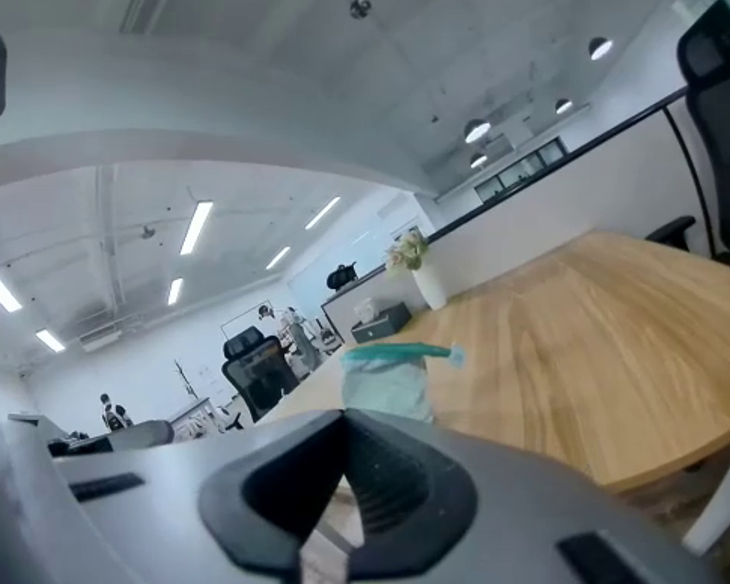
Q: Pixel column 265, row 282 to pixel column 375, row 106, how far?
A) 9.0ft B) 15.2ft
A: B
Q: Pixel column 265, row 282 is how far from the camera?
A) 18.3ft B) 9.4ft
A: A
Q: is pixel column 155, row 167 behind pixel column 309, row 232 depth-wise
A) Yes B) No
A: B
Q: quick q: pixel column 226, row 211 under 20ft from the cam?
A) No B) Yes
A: B
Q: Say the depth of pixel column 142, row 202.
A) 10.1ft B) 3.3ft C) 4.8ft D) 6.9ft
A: D
